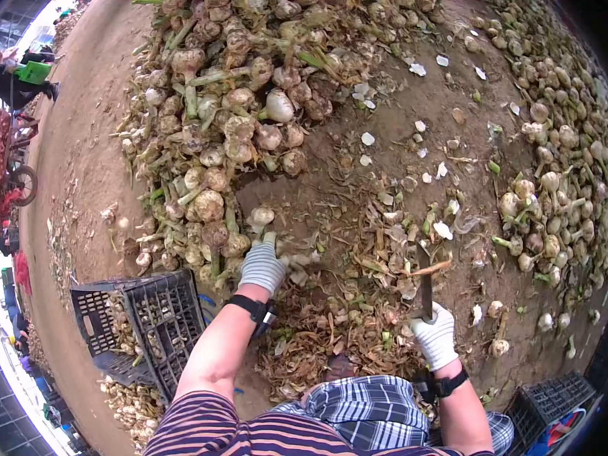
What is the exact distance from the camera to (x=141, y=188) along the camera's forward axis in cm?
61.8

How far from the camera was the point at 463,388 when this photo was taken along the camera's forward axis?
0.245 metres

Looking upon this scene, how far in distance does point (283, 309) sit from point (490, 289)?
50.7cm

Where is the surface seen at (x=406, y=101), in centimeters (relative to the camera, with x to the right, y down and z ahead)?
(23.8, -28.7, 44.1)

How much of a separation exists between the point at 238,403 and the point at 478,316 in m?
0.731

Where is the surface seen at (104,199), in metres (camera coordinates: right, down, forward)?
(-0.792, -0.124, 0.683)

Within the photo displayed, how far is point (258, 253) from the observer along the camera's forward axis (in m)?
0.440

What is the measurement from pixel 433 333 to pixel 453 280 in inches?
7.46

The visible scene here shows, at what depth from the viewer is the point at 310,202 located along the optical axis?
0.494 meters

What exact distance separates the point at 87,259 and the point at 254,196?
3.030 feet

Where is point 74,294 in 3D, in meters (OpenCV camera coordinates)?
(-0.722, 0.208, 0.449)

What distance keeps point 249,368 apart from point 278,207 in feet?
1.443

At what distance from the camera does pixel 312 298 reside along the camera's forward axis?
0.499 metres

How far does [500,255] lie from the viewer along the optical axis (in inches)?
16.32

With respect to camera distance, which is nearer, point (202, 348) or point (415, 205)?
point (202, 348)

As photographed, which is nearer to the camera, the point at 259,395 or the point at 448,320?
the point at 448,320

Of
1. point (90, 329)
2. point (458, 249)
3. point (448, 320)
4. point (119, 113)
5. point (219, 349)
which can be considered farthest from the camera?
point (119, 113)

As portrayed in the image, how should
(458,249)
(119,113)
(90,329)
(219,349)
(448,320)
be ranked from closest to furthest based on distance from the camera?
(219,349) → (448,320) → (458,249) → (90,329) → (119,113)

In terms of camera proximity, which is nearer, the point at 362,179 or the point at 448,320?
the point at 448,320

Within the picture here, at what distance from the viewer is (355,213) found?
475 millimetres

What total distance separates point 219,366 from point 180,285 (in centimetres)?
32.6

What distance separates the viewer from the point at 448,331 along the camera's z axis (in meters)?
0.310

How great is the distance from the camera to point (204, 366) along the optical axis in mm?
259
